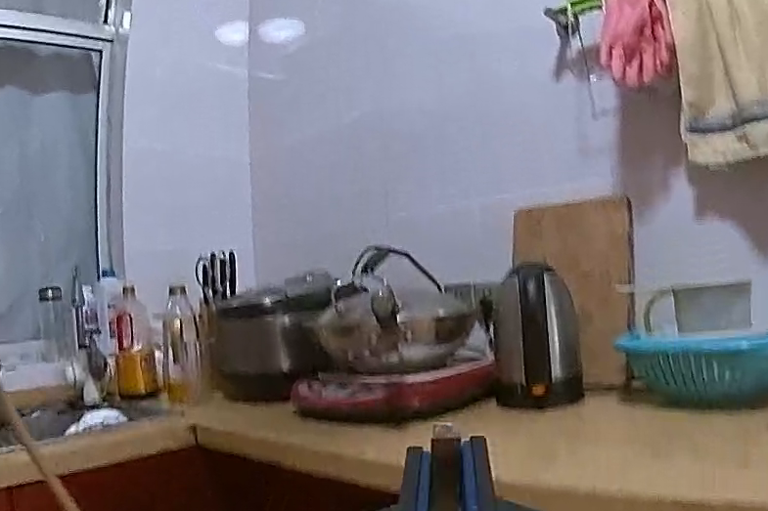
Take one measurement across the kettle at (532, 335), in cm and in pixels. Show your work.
Real span ~ 13.7 cm
Opposite edges: (494, 337), (578, 333)
Apparent span = sqrt((578 - 494)**2 + (337 - 333)**2) = 84 px
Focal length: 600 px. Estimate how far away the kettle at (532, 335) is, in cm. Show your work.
Depth = focal length * real span / apparent span = 600 * 13.7 / 84 = 97.9 cm
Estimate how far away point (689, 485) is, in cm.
53.2
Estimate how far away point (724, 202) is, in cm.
99.1
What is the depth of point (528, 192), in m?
1.236
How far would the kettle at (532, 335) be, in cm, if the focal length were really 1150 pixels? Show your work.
Depth = focal length * real span / apparent span = 1150 * 13.7 / 84 = 187.6 cm
